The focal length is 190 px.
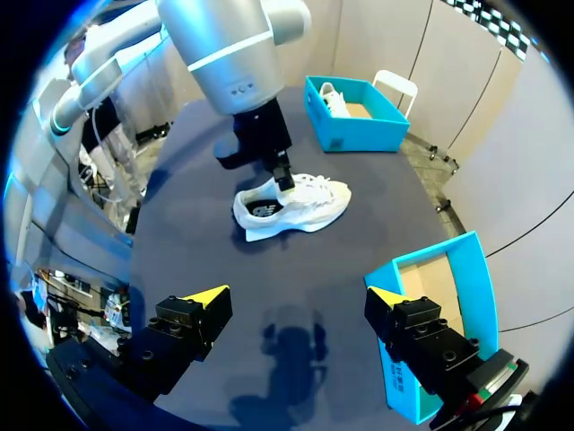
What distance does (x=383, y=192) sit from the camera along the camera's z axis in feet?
1.75

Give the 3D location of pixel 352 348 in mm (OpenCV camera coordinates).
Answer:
(117, 283, 338)

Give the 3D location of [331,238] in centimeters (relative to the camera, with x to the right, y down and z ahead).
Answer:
(7.9, 4.3, 45.9)

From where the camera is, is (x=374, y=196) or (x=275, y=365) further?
(x=374, y=196)

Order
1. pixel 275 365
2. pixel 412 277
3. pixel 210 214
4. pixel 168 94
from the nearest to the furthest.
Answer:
1. pixel 275 365
2. pixel 412 277
3. pixel 210 214
4. pixel 168 94

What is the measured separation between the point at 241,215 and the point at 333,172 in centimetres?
31.5

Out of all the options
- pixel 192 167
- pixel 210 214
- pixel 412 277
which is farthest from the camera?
pixel 192 167

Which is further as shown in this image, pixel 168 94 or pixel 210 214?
pixel 168 94

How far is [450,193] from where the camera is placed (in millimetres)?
1338

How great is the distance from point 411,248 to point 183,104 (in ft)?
8.36

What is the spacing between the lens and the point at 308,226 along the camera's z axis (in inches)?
17.89

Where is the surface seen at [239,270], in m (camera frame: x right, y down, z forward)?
(-0.138, 0.115, 0.410)

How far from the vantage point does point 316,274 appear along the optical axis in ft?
1.36

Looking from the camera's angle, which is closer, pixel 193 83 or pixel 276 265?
pixel 276 265

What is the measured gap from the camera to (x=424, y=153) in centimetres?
183.7

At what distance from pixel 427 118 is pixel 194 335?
97.45 inches

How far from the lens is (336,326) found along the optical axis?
14.28 inches

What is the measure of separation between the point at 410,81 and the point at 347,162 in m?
1.78

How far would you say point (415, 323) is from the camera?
0.207ft

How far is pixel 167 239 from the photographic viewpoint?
1.412 ft

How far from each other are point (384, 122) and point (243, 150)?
0.48 m

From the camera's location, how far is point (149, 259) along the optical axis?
399 millimetres

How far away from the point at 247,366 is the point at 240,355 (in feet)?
0.10
